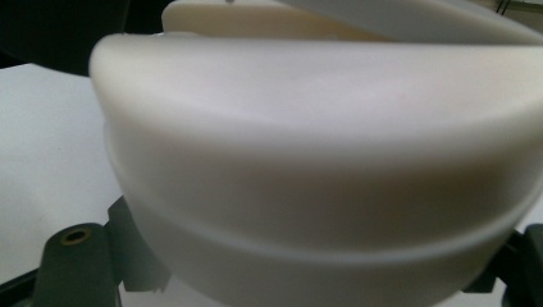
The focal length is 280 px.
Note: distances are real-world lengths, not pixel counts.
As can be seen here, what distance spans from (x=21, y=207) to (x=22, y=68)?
243 millimetres

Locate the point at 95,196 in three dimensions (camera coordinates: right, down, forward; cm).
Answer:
(-11.0, 2.7, 17.4)

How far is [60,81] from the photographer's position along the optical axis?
29.5 cm

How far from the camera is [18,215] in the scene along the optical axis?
161 mm

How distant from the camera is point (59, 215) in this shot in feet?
0.53

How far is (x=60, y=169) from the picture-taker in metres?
0.19

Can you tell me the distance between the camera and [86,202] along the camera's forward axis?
0.17 metres

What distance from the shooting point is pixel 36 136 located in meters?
0.22

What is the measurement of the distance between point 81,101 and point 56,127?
44 millimetres

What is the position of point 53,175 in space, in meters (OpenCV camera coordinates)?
(-0.147, 0.015, 0.186)

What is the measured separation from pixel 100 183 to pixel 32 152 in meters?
0.07

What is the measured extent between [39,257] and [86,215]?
29 mm

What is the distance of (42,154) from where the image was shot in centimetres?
20.3

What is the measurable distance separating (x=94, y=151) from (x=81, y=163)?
0.01 metres

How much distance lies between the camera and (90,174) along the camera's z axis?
188 mm

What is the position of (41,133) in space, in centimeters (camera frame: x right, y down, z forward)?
(-18.4, -1.6, 22.2)

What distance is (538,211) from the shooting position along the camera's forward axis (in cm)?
17.3
